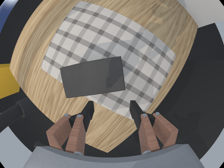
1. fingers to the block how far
6.1 centimetres.
